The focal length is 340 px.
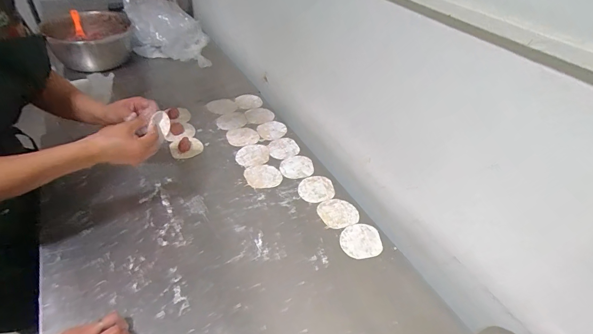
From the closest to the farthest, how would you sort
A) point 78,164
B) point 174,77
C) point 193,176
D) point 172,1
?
point 78,164 < point 193,176 < point 172,1 < point 174,77

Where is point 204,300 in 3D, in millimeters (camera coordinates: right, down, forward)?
(-156, 225, 567)

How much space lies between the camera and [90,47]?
3.756ft

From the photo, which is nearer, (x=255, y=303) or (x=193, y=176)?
(x=255, y=303)

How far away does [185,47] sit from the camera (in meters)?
1.221

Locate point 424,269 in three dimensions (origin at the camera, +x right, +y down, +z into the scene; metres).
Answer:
(0.250, 0.201, 0.657)

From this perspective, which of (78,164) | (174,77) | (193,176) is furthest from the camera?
(174,77)

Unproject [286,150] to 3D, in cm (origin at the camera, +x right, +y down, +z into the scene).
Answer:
(-2.6, -4.4, 87.3)

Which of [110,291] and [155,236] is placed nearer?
[110,291]

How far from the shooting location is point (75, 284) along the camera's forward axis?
575mm

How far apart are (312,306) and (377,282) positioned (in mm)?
128

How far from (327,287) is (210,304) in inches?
7.97

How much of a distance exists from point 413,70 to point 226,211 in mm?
487

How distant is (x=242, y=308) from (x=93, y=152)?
35.8 cm

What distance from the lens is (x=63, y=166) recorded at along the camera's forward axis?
1.801ft

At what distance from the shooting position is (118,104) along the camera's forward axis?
25.98 inches

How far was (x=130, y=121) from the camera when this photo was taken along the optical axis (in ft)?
1.989

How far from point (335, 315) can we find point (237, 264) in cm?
19.7

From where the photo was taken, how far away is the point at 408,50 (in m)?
0.690

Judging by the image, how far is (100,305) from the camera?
547 mm

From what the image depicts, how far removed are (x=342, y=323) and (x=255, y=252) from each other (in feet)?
0.654

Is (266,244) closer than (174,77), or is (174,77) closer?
(266,244)

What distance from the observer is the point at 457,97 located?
655mm
